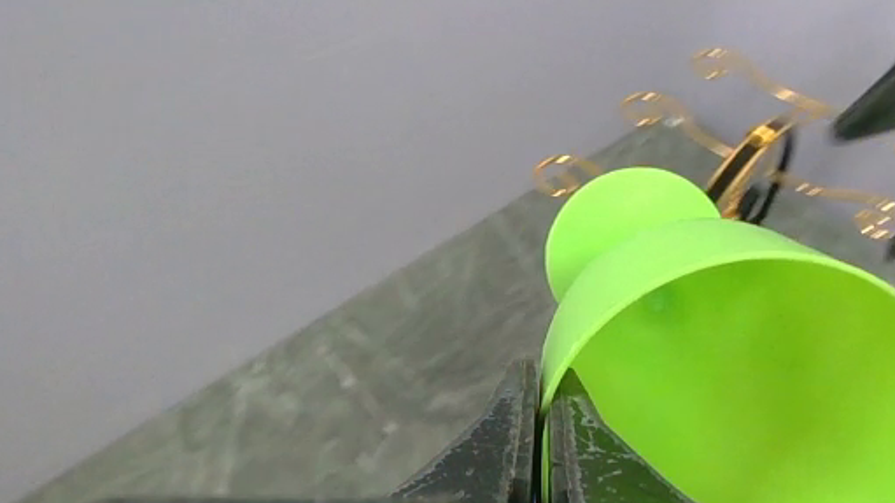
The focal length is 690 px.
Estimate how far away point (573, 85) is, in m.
0.84
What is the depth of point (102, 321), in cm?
57.7
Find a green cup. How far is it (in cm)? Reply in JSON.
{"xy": [769, 374], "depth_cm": 18.4}
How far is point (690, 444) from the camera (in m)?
0.19
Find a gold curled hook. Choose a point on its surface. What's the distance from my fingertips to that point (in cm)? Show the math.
Where the fingertips would meet: at (557, 378), depth ~ 14.9 cm
Gold curled hook: at (563, 163), depth ~ 92.6 cm
Ahead = object depth - fingertip depth = 92.6 - 14.9 = 77.7 cm
Right of the fingertips ~ 1.4 cm
Down from the fingertips ~ -19.1 cm
Distance = sqrt(ahead**2 + right**2 + down**2) = sqrt(77.7**2 + 1.4**2 + (-19.1)**2) = 80.0 cm
